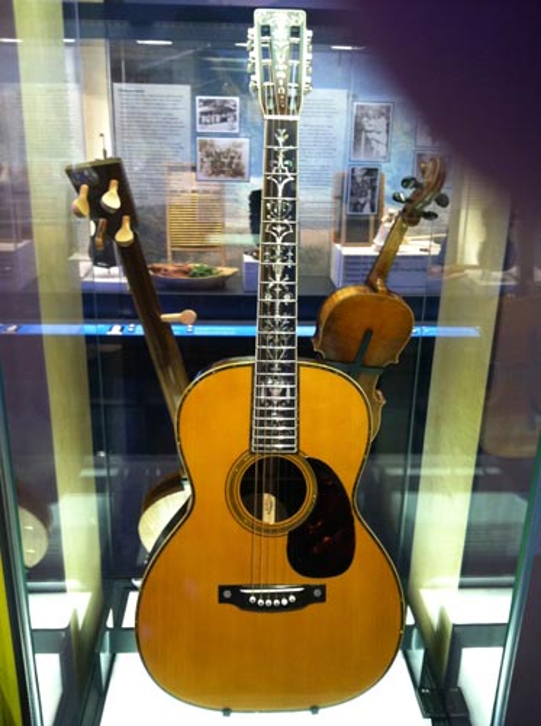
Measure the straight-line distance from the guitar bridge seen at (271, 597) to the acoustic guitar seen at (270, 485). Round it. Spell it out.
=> sixteen centimetres
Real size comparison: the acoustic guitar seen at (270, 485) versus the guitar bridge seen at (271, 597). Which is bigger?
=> the acoustic guitar
